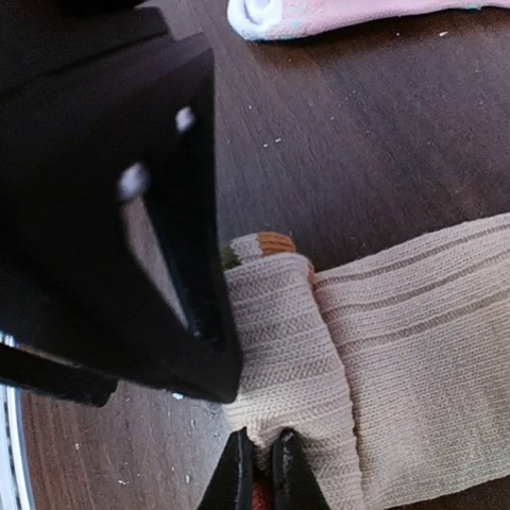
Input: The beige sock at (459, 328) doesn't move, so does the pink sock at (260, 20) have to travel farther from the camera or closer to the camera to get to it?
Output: closer
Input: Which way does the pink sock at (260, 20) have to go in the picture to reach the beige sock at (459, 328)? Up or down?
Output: down
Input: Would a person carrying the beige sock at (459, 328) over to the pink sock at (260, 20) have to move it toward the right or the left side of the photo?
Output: left
